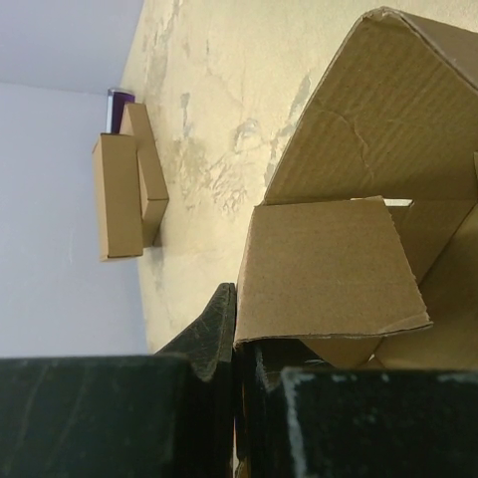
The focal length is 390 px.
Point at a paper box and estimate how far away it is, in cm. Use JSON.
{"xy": [136, 124], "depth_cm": 61.4}
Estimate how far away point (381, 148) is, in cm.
11.3
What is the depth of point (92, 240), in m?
0.764
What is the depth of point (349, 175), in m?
0.118
